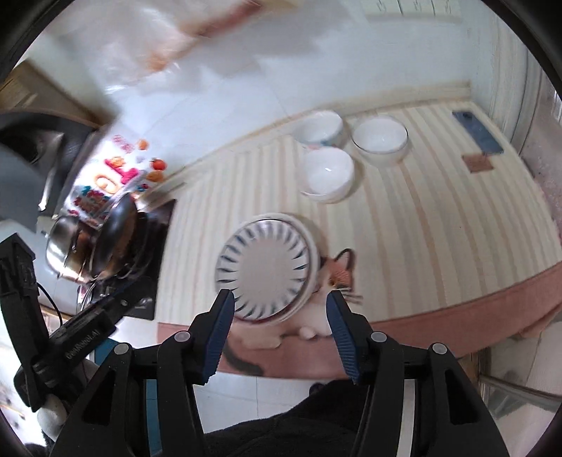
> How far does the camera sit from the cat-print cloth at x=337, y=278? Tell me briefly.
The distance between the lens and the cat-print cloth at x=337, y=278 is 0.343 metres.
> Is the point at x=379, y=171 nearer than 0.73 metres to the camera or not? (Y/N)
Y
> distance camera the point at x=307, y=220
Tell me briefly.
Looking through the camera, the point at x=307, y=220 is about 0.409 metres away.
